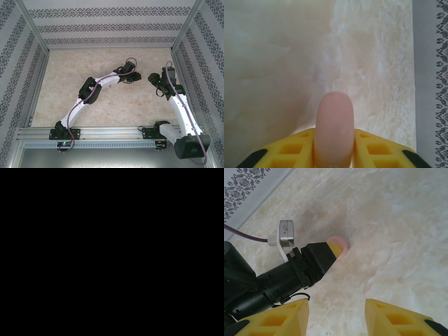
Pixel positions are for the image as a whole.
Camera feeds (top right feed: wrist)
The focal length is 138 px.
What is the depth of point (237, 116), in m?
0.075
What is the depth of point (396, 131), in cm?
26.1
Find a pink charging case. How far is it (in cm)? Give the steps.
Pixel: (333, 119)
Edges: (315, 129), (354, 130)
Size in the image = √((354 - 315)² + (130 - 129)²) = 39 px
Actual size ≈ 2.1 cm
Depth = focal length × actual size / size in the image = 138 × 2.1 / 39 = 7.4 cm
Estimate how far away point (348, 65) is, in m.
0.145
